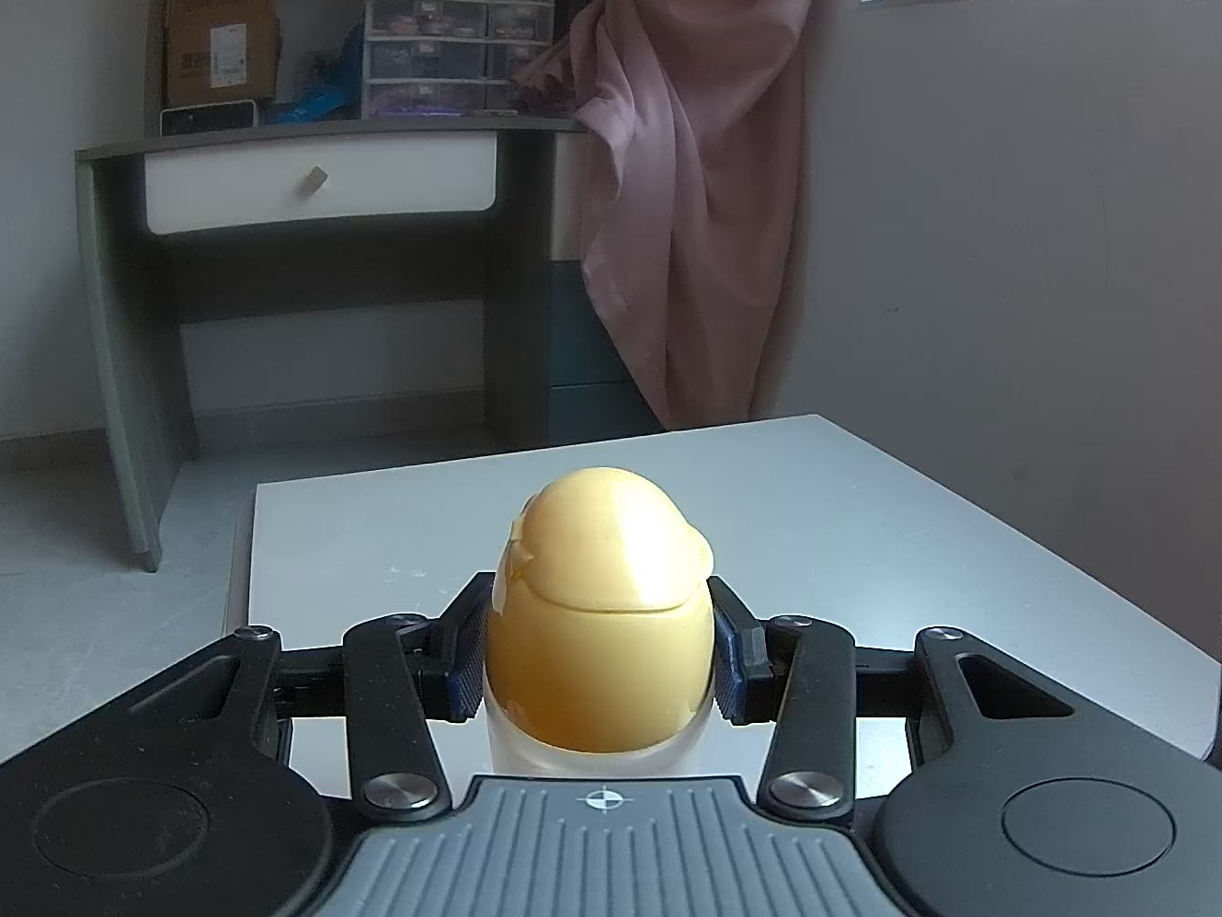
how wide is the container, more than 0.65 inches?
A: Yes
B: No
A
Tell me the distance from the viewpoint to the yellow cap.
A: 3 inches
B: 4 inches
B
